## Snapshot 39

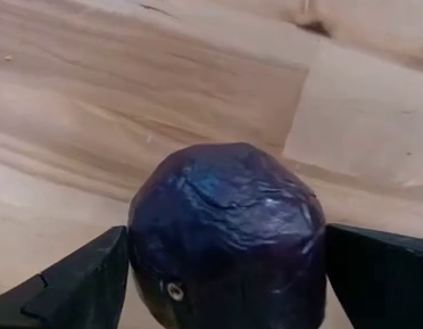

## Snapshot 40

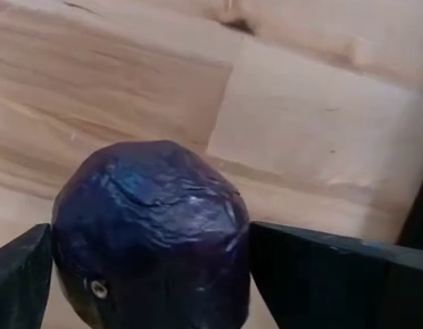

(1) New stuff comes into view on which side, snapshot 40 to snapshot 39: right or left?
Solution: left
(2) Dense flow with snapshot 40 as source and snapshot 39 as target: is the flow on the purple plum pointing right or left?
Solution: right
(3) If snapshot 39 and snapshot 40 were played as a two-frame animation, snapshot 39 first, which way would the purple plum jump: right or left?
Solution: left
